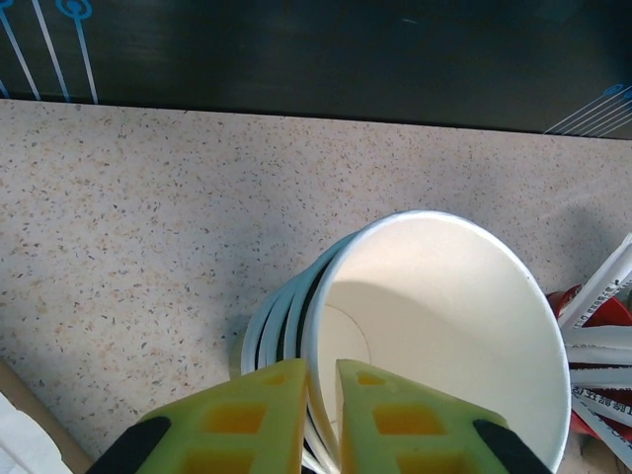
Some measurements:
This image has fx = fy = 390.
1. Range to pixel (587, 215), in millimeters?
470
2. Can you see the top cup? (Y/N)
Y
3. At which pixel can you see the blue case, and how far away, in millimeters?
No blue case in view
